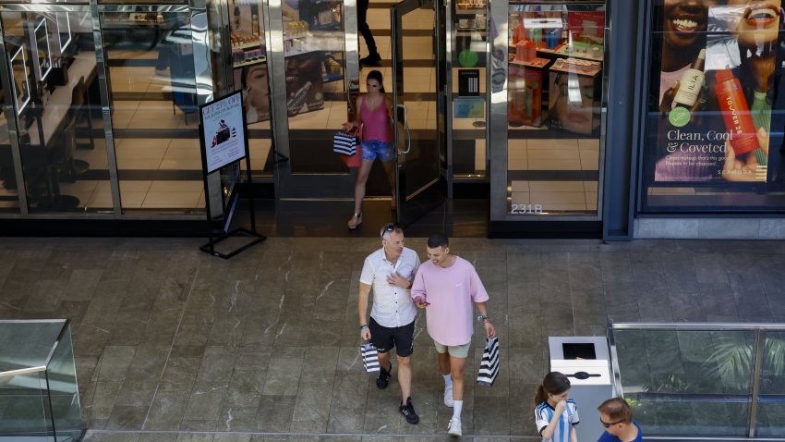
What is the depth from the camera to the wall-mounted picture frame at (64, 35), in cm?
1075.8
